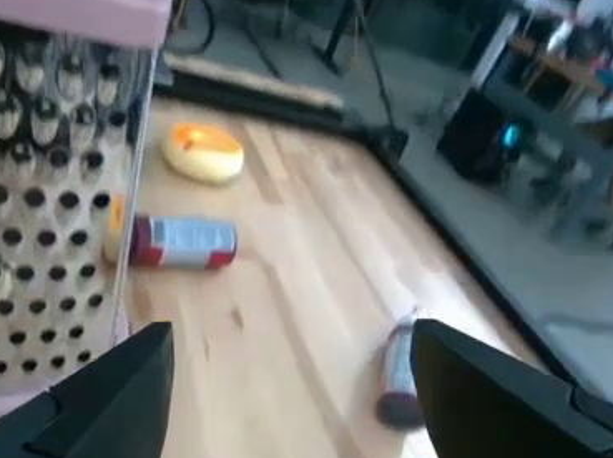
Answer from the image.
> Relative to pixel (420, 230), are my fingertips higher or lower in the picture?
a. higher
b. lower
b.
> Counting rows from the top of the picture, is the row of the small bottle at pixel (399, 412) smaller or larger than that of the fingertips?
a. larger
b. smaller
a.
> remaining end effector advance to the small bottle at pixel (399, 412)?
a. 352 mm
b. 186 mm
b.
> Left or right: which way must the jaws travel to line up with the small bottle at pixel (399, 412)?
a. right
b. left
a.
